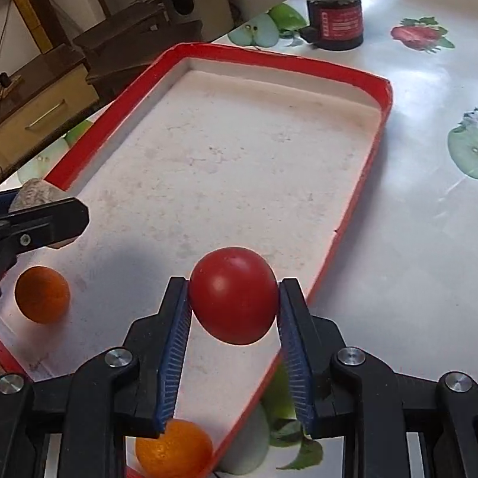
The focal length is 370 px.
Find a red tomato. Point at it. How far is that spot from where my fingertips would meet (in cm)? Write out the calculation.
Where the fingertips would meet: at (233, 295), depth ≈ 12.9 cm
Red tomato: at (233, 285), depth ≈ 10.9 cm
Forward = object depth - fingertip depth = 10.9 - 12.9 = -2.0 cm
Right of the fingertips ≈ 0.0 cm
Down from the fingertips ≈ -0.9 cm
Distance = √(forward² + right² + down²) = √((-2.0)² + 0.0² + (-0.9)²) = 2.2 cm
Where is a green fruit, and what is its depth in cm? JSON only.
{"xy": [476, 151], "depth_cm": 22.5}
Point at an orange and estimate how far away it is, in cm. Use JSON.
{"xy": [173, 459], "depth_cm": 12.5}
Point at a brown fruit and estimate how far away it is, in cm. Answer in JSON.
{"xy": [42, 293], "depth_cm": 19.1}
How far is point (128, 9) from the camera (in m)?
1.486
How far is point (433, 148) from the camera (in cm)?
23.7
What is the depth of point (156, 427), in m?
0.066
